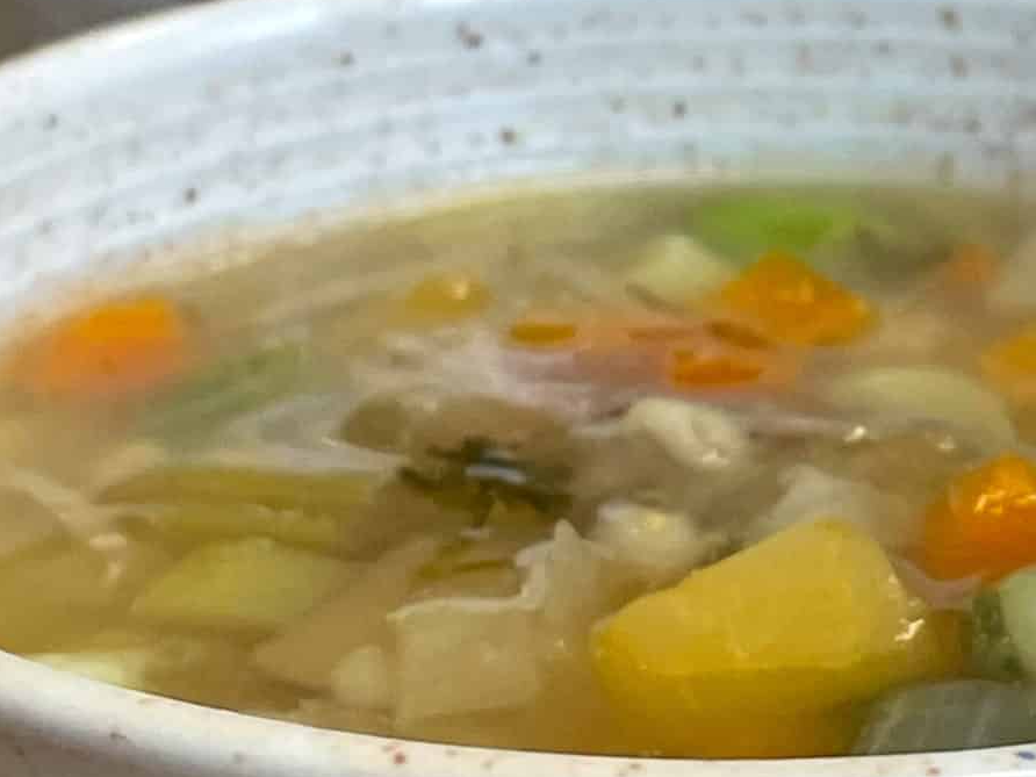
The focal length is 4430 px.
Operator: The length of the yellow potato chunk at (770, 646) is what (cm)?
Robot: 1.9
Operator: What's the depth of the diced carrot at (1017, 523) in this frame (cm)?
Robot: 26.1
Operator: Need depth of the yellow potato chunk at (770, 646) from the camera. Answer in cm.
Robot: 24.0
